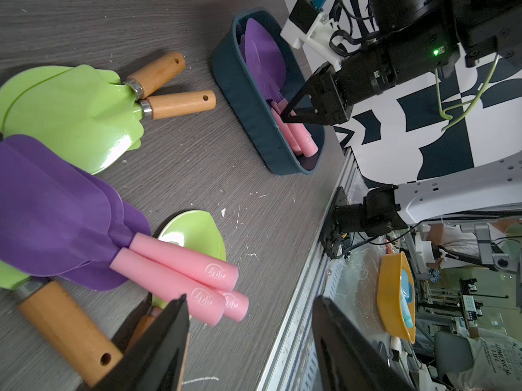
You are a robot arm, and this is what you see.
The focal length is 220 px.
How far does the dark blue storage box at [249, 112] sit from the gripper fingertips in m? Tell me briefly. Roughly 0.271 metres.
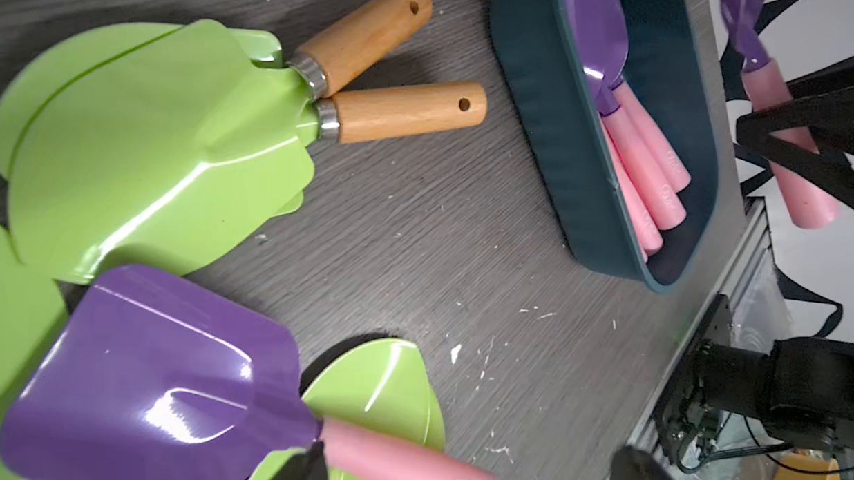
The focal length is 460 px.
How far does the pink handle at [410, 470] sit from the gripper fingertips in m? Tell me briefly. Roughly 0.133 metres.
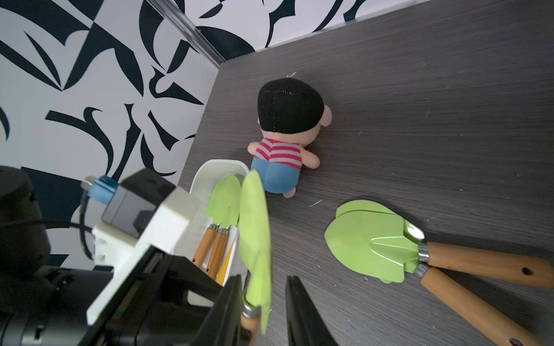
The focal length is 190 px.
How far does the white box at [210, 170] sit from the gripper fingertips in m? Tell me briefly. Roughly 0.347 metres.
